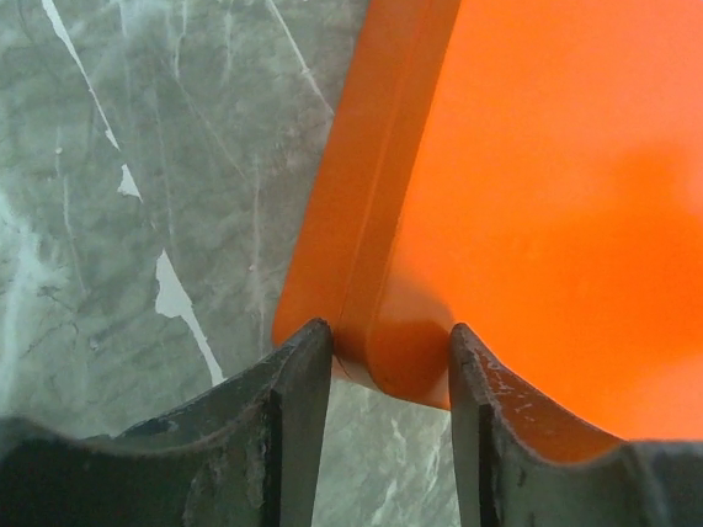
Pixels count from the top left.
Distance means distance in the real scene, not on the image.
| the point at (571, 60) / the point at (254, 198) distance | 12.0 centimetres |
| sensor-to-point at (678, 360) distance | 20.0 centimetres |
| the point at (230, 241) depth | 18.9 centimetres |
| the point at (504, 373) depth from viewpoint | 10.1 centimetres |
